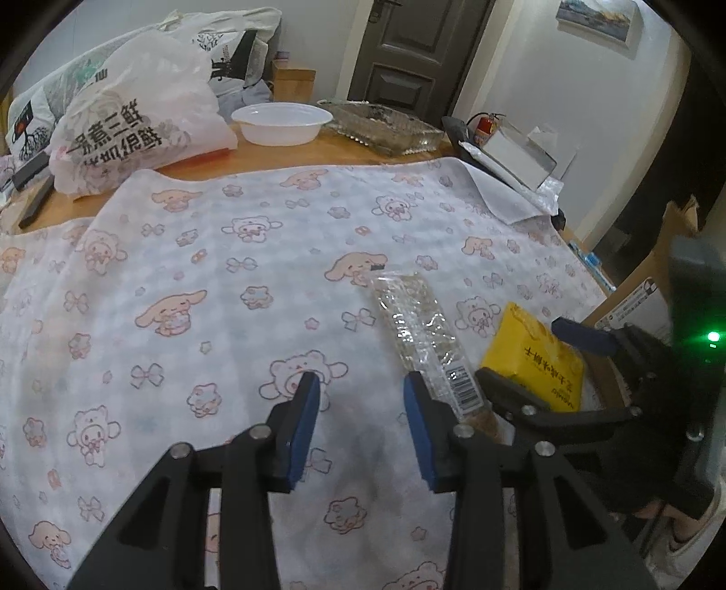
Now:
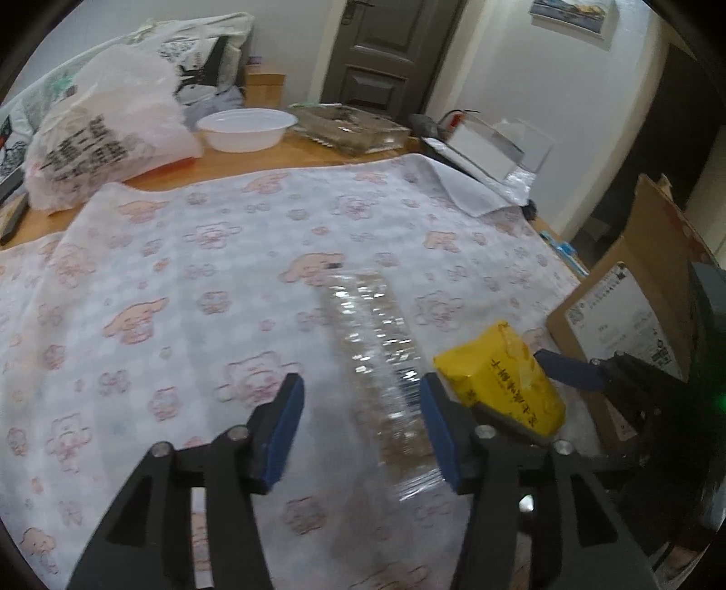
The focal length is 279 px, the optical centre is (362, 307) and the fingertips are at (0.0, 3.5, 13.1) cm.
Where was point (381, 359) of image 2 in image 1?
[432, 360]
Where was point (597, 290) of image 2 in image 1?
[626, 304]
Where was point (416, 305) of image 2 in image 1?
[456, 309]
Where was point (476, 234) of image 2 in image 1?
[509, 241]
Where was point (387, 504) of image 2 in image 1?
[425, 504]
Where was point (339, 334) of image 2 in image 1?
[386, 335]
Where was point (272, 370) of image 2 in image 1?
[317, 369]
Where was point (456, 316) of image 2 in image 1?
[494, 322]
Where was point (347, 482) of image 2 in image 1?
[389, 482]
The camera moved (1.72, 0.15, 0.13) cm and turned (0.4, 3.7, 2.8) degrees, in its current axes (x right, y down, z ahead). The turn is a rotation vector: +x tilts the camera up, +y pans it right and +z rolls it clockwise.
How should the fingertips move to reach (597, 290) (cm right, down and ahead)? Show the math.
Same point in image 1: (626, 304)
Lens distortion: too large to triangulate
Estimated depth ≈ 16.2 cm
Right of the camera ≈ 18.7 cm
Down from the camera ≈ -1.4 cm
From the fingertips = (right, down, depth) - fingertips = (18.7, -1.4, 16.2) - (0.0, 3.5, 13.1) = (18.7, -4.9, 3.1) cm
Would the fingertips close on that exact spot? no
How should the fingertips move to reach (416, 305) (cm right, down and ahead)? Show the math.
Same point in image 1: (456, 309)
Lens distortion: too large to triangulate
Estimated depth ≈ 20.1 cm
Right of the camera = (x - centre x) × depth / focal length = (416 - 362) × 20.1 / 279 = 3.9 cm
Down from the camera = (y - centre y) × depth / focal length = (305 - 307) × 20.1 / 279 = -0.1 cm
From the fingertips = (right, down, depth) - fingertips = (3.9, -0.1, 20.1) - (0.0, 3.5, 13.1) = (3.9, -3.6, 7.0) cm
Would the fingertips close on that exact spot? no
